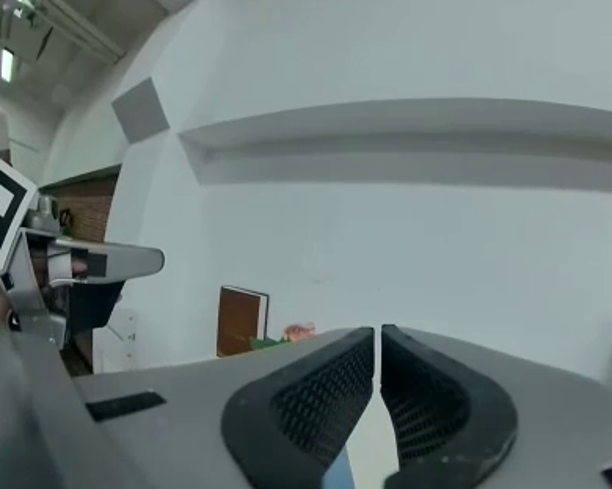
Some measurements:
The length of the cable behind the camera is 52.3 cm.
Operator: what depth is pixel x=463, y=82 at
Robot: 0.363 meters.
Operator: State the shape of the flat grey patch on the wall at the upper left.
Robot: Roughly a tilted square
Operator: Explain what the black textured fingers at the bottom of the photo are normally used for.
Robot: They are normally used to grip and hold objects.
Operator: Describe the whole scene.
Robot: A wide-angle view from a gripper shows a large, pale wall with a long horizontal recess or ledge. Two black, textured gripper fingers are at the bottom, with a brown panel and something pink and green behind them. Another grey mechanical device is at the left, and part of the ceiling with a light is visible at the upper left.
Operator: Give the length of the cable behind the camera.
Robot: The cable behind the camera is 52.3 cm long.
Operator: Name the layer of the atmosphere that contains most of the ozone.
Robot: The stratosphere
